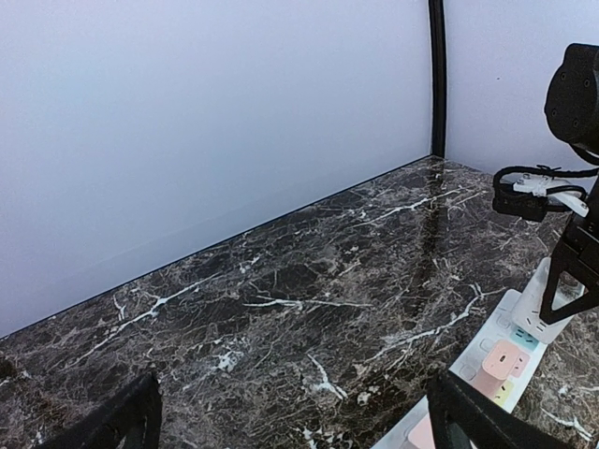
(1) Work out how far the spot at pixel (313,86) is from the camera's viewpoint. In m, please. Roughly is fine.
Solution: About 0.58 m.
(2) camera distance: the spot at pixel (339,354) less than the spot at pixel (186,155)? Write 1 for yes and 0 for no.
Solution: 1
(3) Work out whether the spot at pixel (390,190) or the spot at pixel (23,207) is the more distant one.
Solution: The spot at pixel (390,190).
